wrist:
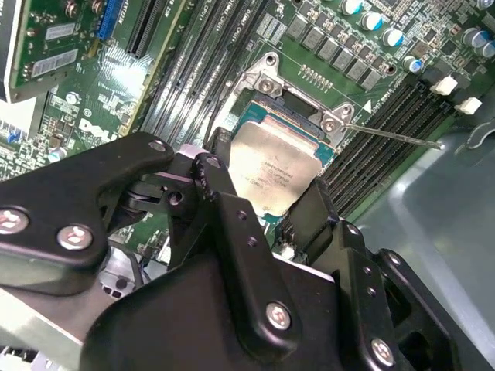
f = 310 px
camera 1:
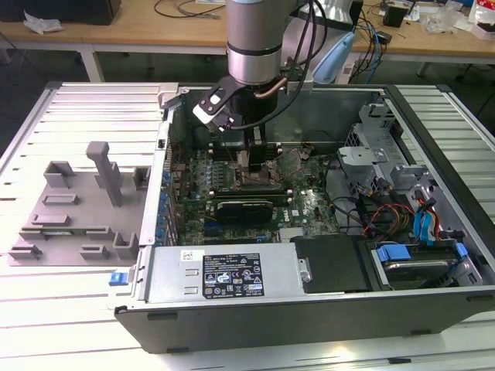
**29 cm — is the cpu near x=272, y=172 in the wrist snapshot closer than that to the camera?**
Yes

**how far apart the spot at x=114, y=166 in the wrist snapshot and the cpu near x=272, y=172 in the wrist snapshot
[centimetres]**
About 7.4 cm, straight-line.

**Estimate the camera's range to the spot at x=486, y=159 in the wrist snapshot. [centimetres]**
16.8 cm from the camera.

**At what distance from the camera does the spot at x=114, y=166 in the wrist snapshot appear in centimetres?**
Somewhere near 8.5 cm.

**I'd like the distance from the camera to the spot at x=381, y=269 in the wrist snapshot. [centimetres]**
It's roughly 10.9 cm from the lens.

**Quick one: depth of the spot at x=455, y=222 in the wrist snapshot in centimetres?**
Maybe 16.7 cm.

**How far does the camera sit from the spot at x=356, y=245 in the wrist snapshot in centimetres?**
The depth is 10.9 cm.

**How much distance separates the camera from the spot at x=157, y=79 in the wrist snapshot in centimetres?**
Around 16.7 cm.

